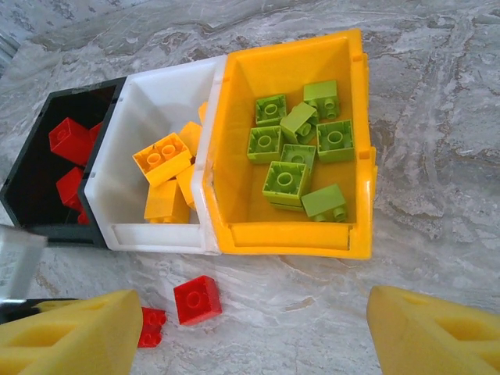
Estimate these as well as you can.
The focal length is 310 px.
Question: Does the part of the black bin at (78, 90) fall inside the left half of the frame?
Answer: Yes

Question: A puck slides from the black bin at (78, 90) horizontally toward the right border of the image. Will it go over the image's central vertical line?
Answer: Yes

